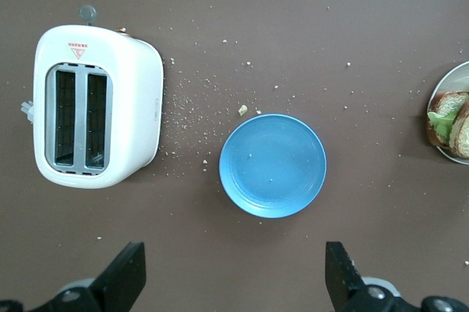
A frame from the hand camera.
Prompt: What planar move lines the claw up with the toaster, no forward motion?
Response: 8 inches to the left and 3 inches up

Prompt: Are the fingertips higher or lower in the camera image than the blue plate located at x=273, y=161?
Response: lower

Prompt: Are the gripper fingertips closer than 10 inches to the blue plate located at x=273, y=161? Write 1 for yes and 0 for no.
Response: 0

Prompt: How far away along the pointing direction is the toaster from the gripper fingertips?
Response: 10 inches

